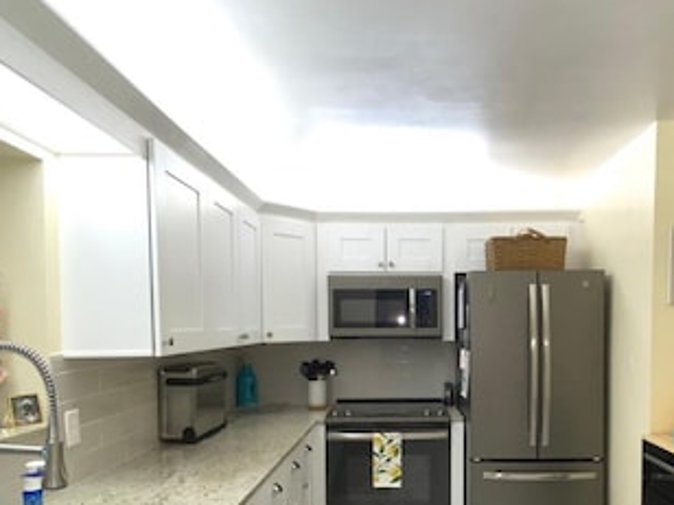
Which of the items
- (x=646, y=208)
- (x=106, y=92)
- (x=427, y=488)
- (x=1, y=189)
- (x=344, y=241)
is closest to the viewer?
(x=106, y=92)

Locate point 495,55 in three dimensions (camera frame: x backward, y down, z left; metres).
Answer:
(-2.06, -0.67, -0.58)

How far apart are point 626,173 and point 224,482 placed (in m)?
2.52

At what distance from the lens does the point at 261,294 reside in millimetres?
3469

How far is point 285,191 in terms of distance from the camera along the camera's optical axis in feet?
14.2

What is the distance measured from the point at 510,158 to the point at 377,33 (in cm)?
159

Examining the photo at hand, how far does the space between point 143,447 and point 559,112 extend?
2432 millimetres

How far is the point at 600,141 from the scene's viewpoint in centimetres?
289

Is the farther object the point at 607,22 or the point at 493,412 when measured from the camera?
the point at 493,412

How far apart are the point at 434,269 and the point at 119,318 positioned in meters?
2.21

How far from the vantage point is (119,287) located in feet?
6.86

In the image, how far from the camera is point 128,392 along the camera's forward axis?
8.43 ft

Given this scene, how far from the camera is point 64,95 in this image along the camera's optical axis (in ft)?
5.50

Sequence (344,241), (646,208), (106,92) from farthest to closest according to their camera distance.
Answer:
(344,241) > (646,208) > (106,92)

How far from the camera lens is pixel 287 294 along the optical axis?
365 cm

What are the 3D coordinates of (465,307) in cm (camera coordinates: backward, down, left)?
(-323, 34, -77)

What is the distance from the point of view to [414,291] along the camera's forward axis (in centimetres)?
366

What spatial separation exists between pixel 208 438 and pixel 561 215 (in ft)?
8.55

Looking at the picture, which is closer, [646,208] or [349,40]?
[349,40]

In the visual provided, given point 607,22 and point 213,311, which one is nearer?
point 607,22

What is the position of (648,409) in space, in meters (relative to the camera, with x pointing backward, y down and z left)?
(-2.42, 0.75, -1.50)

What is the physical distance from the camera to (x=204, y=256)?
8.48ft

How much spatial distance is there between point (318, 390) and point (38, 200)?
227 cm
